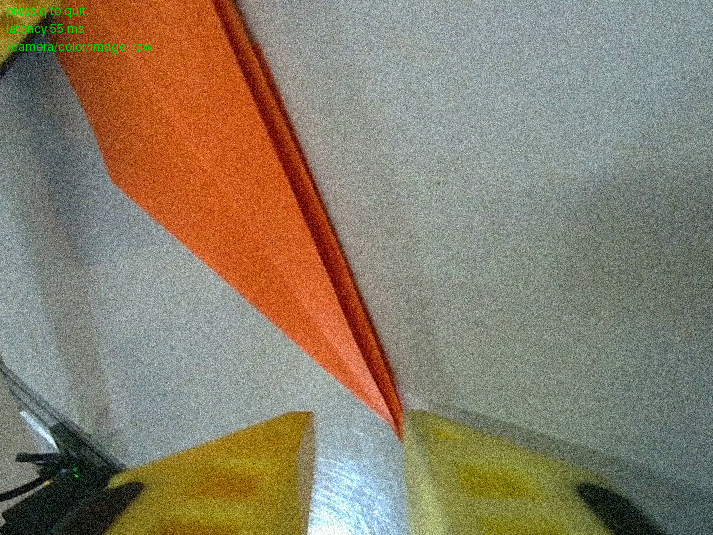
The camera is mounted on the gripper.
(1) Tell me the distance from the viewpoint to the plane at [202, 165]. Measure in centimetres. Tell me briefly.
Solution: About 12.4 cm.
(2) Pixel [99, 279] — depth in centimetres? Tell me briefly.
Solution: 21.6 cm or so.
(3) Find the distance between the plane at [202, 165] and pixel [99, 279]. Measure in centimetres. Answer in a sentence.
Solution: I get 12.6 cm.
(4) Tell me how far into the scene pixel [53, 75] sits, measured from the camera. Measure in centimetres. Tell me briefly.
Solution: Depth: 16.9 cm.
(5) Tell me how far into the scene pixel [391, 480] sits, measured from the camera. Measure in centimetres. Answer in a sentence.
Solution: The camera is 12.2 cm from pixel [391, 480].
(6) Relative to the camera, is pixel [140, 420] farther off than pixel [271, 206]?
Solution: Yes
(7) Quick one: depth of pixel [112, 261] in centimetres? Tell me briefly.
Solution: Depth: 19.8 cm.
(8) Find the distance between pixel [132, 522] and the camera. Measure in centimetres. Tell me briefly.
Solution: Close to 5.6 cm.
